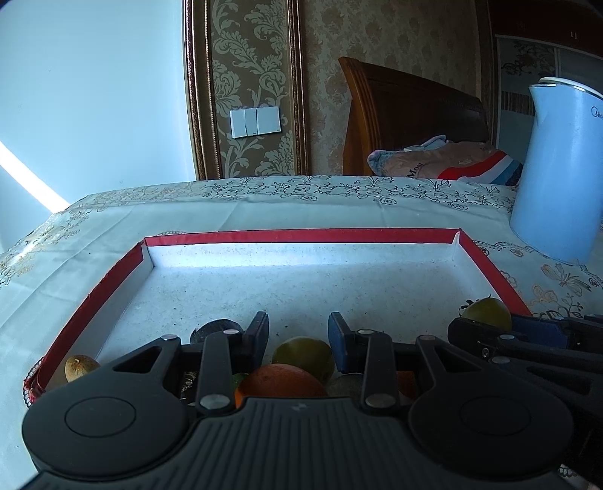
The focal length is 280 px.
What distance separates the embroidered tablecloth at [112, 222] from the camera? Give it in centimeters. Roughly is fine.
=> 40 centimeters
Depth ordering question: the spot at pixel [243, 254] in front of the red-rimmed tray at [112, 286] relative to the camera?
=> No
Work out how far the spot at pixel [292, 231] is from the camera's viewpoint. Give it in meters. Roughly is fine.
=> 0.26 meters
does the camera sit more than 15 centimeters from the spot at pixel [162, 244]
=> Yes
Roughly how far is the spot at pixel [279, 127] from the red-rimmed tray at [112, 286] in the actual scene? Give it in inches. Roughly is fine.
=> 32 inches
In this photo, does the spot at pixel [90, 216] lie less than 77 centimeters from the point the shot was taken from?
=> Yes
